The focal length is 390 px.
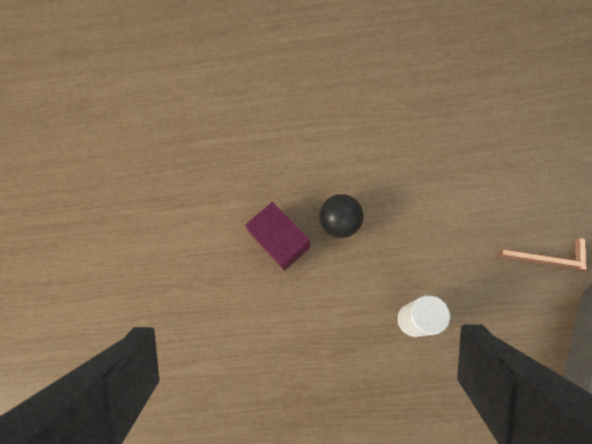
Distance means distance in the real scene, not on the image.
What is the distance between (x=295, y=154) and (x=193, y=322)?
0.620 ft

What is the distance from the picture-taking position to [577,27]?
1.385 feet

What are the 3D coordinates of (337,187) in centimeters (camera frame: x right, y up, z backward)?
(4.0, 3.3, -38.3)

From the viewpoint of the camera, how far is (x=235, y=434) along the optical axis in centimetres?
32.1

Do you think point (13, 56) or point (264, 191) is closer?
point (264, 191)

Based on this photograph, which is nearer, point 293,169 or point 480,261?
point 480,261

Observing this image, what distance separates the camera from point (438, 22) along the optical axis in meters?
0.44

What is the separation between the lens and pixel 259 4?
0.46 meters

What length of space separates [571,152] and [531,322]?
17.3 centimetres

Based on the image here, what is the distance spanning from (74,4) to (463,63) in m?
0.47

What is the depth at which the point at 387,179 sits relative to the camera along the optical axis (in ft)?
1.25

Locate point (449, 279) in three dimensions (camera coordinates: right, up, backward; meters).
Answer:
(0.137, -0.051, -0.348)

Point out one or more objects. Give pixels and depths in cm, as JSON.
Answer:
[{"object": "block", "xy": [278, 236], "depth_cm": 34.3}, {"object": "hex key", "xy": [552, 260], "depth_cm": 34.0}, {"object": "ball", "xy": [341, 215], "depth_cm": 33.3}, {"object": "cylinder", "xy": [423, 317], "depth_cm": 28.6}]

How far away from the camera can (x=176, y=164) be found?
1.321 feet

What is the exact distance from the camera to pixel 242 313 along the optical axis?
35.1 centimetres

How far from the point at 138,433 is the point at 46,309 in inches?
5.65

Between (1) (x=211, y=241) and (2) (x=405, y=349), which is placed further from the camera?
(1) (x=211, y=241)

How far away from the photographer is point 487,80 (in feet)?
1.34
